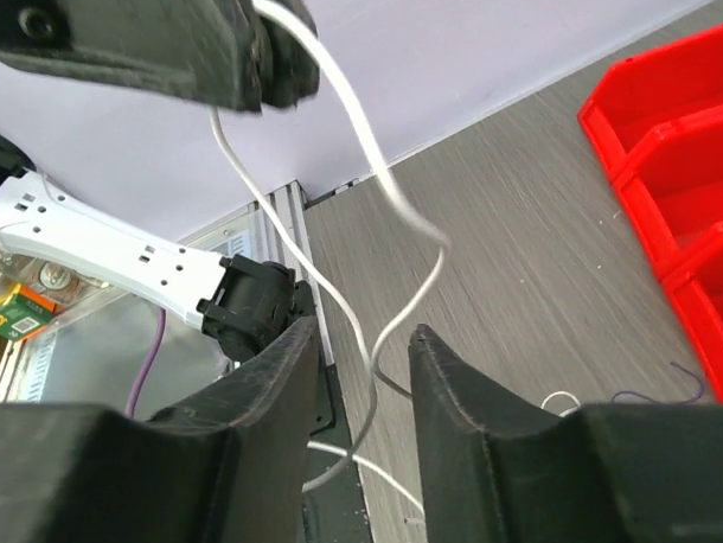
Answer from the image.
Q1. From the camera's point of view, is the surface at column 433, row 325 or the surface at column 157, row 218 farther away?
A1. The surface at column 157, row 218

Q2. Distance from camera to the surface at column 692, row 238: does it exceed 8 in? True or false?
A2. True

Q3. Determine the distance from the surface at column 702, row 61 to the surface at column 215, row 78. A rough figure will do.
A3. ~22 in

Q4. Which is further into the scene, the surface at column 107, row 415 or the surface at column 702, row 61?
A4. The surface at column 702, row 61

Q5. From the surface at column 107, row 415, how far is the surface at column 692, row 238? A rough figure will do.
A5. ~20 in

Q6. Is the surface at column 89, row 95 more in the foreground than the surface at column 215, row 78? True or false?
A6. False

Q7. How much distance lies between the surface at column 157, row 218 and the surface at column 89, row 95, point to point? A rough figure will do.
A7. ~8 in

